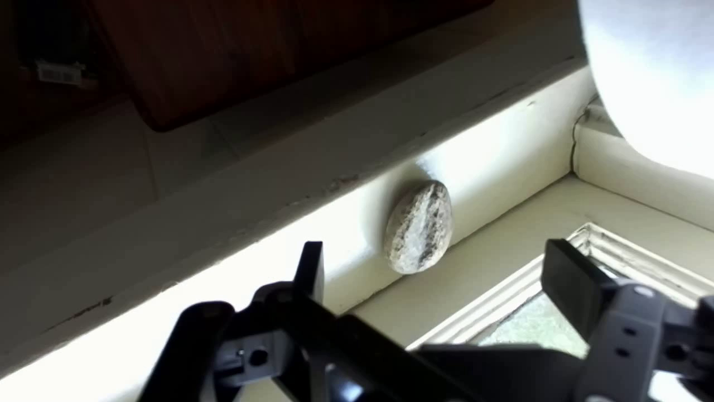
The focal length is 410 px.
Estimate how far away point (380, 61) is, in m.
0.506
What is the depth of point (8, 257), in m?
0.337
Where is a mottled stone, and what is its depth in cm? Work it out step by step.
Location: (420, 225)
Endpoints: (406, 273), (433, 181)
Size in pixels = sqrt((433 - 406)^2 + (273 - 181)^2) = 96 px
True size: about 5.7 cm
Distance = focal length * true size / size in pixels = 410 * 5.7 / 96 = 24.3 cm
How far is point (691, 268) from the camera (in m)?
0.230
